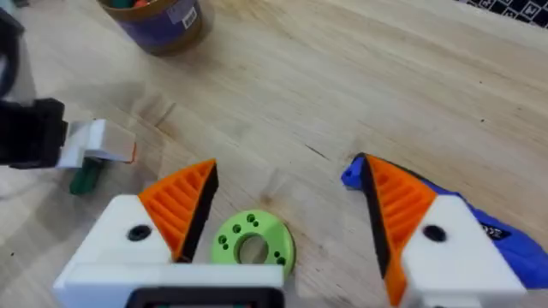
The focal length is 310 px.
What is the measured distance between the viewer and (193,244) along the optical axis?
16.4 centimetres

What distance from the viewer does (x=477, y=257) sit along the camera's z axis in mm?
137

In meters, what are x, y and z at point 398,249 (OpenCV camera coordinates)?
(0.056, 0.047, 0.145)

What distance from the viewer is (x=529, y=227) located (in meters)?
0.320

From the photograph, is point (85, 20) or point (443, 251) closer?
point (443, 251)

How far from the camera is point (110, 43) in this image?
0.536m

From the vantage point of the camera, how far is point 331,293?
0.322 m

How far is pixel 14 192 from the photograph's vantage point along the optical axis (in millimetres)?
433

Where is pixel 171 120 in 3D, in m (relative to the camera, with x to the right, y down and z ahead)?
(-0.150, -0.041, 0.446)

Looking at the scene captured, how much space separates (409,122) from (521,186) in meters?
0.133

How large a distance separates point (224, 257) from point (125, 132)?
0.192 meters

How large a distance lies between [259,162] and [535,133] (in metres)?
0.322

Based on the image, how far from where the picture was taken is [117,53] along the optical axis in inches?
20.54

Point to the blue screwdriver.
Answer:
(502, 244)

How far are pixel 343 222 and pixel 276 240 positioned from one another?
0.255 ft

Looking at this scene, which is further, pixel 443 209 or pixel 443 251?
pixel 443 209

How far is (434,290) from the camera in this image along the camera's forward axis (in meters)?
0.125

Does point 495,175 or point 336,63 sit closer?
point 495,175
